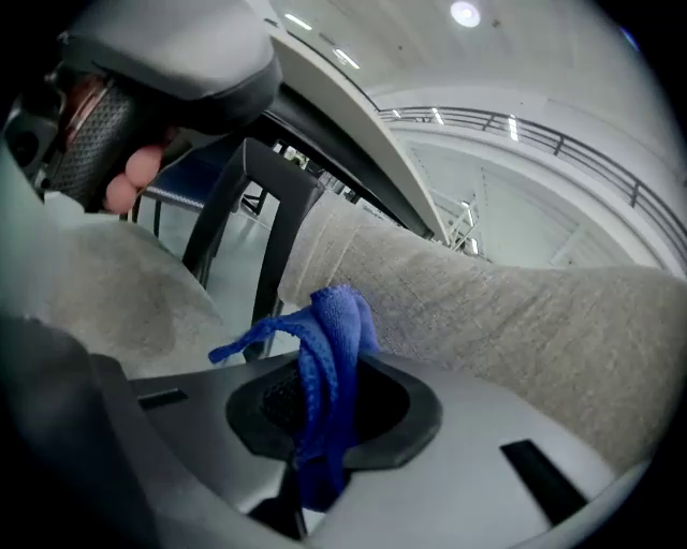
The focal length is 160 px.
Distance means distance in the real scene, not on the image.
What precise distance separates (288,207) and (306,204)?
0.066 ft

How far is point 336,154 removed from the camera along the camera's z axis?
0.252 meters

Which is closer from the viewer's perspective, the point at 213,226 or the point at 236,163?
the point at 236,163

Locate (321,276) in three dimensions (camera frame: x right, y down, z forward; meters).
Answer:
(-0.018, 0.005, 0.144)

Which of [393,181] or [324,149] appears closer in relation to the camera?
[324,149]

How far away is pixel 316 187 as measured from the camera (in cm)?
13.8

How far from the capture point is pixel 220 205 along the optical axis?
0.165m

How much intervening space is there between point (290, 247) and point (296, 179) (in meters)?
0.066

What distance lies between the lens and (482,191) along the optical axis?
2500mm

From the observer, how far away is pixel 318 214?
0.142 metres

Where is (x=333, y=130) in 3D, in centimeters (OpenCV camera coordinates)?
(-1.2, -21.6, 20.3)

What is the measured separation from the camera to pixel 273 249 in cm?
16.7

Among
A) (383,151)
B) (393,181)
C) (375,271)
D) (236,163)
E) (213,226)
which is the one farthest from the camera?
(393,181)

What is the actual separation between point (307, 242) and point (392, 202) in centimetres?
32.7

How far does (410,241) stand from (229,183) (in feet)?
0.667

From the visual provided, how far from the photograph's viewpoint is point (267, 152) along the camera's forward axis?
0.137 metres

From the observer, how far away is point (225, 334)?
170mm

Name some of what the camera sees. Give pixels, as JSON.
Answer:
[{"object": "cloth", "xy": [331, 332]}]
